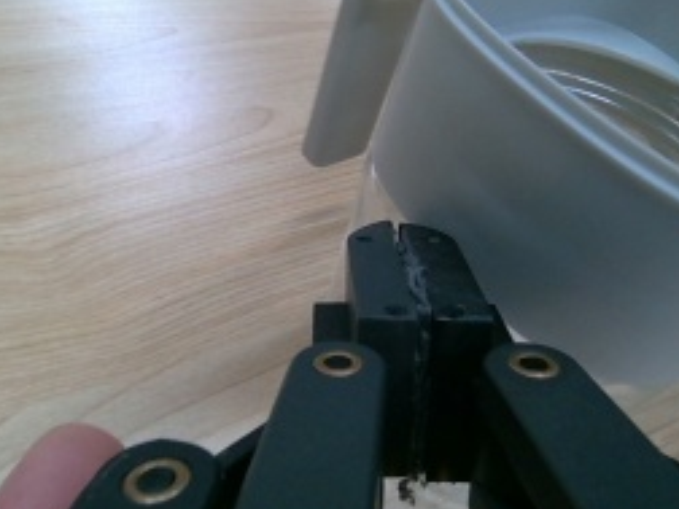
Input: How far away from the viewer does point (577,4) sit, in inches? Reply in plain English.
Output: Point (577,4) lies at roughly 5.5 inches from the camera.
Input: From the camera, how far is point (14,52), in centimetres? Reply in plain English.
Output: The estimated depth of point (14,52) from the camera is 22.2 centimetres.
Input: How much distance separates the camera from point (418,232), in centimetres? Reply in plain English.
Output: Relative to the camera, point (418,232) sits at a depth of 10.6 centimetres.
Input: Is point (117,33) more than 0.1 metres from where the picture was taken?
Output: yes
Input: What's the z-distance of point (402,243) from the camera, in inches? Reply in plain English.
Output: Measured from the camera, point (402,243) is 4.1 inches away.
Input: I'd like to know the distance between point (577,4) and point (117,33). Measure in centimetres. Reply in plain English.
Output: As the crow flies, point (577,4) to point (117,33) is 18.3 centimetres.
